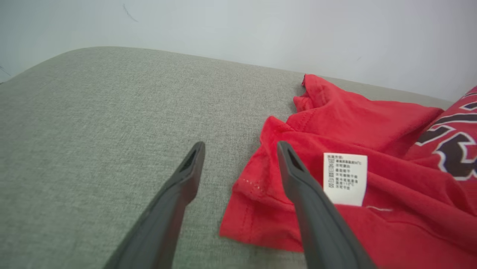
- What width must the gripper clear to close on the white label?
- roughly 2.8 cm
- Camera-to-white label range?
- roughly 11.1 cm
